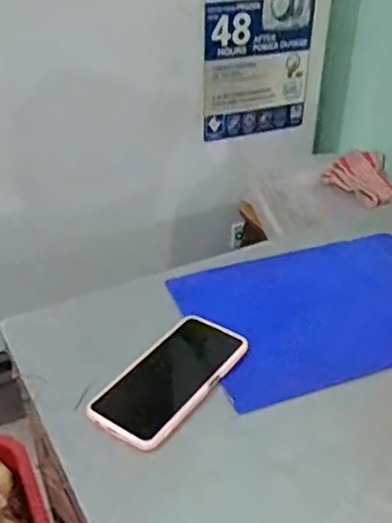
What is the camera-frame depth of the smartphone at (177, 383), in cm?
61.6
